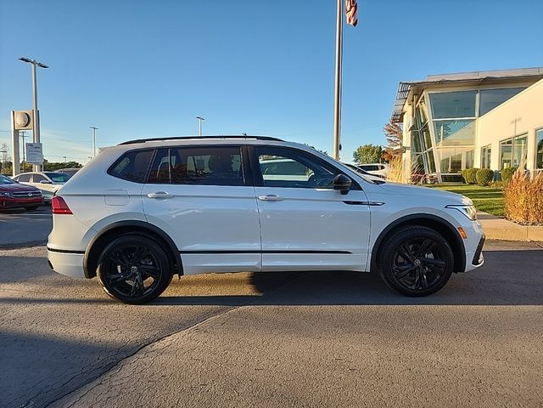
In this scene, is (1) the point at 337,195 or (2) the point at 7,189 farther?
(2) the point at 7,189

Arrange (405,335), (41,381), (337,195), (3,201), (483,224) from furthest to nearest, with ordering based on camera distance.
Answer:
(3,201), (483,224), (337,195), (405,335), (41,381)

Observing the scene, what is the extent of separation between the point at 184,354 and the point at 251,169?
82.6 inches

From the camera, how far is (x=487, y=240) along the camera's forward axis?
768 centimetres

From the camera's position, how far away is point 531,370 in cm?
288

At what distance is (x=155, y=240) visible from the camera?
14.0 feet

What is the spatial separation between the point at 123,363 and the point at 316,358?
5.20 ft

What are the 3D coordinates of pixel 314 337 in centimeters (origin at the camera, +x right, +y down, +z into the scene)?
(40, 123, 344)

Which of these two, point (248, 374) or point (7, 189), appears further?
point (7, 189)

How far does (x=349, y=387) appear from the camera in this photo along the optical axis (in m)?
2.69

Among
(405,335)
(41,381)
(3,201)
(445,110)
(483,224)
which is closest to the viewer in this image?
(41,381)

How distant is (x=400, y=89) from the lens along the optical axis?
30.2 metres

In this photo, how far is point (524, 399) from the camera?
2529 millimetres

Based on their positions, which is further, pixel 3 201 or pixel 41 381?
pixel 3 201

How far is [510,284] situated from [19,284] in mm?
6612

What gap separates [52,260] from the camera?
4297 millimetres

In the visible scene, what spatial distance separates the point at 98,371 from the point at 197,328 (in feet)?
3.19

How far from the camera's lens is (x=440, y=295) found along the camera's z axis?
14.8 feet

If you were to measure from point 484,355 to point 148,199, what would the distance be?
11.8 ft

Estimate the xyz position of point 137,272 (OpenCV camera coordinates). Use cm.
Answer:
(-153, 78, 426)

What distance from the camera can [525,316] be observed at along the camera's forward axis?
3873 mm

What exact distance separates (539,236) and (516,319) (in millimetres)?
4721

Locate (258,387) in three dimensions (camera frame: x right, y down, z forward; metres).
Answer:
(-0.10, 1.33, 2.70)
